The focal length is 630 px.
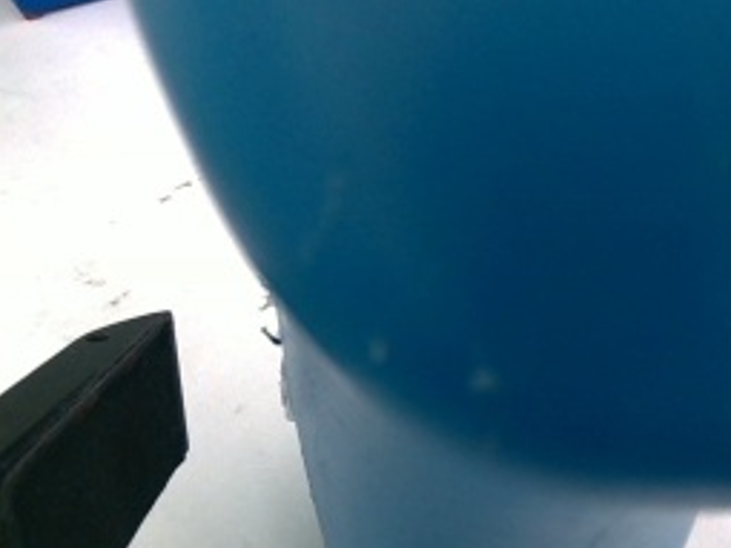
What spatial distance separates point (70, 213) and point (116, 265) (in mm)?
38

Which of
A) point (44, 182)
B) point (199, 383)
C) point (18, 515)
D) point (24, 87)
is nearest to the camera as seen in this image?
point (18, 515)

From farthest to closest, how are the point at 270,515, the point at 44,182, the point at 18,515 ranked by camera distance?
the point at 44,182 > the point at 270,515 > the point at 18,515

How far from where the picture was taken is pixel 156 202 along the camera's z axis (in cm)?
25.4

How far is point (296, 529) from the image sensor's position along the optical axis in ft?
0.533

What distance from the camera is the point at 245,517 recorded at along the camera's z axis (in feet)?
0.543

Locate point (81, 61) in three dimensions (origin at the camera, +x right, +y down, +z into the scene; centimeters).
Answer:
(-14.3, -10.8, 33.3)

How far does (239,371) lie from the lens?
7.76 inches

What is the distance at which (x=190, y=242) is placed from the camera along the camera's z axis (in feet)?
0.781

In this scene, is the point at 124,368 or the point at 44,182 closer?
the point at 124,368

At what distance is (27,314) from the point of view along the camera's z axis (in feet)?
0.718

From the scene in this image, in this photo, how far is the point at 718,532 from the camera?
0.500 ft

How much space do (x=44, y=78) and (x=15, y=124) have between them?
3.9 centimetres

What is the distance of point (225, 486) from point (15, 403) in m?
0.110

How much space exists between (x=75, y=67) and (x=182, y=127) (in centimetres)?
8.7

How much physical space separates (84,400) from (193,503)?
110mm

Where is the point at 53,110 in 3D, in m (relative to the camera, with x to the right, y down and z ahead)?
(-0.144, -0.076, 0.304)

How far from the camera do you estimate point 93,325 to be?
213mm

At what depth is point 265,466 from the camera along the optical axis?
0.574 ft

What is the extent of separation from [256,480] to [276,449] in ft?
0.034

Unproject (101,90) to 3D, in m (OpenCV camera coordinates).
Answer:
(-0.126, -0.088, 0.313)

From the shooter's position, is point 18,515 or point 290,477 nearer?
point 18,515

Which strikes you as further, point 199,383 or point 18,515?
point 199,383
